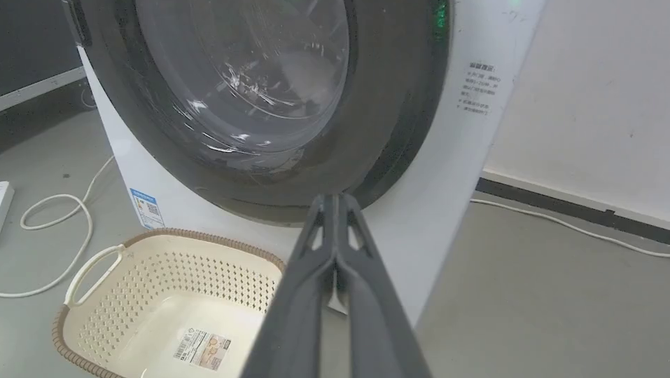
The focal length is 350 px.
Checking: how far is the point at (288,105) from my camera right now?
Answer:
0.456 meters
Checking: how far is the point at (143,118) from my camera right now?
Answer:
0.484 meters
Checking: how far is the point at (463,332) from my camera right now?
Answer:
0.634 meters
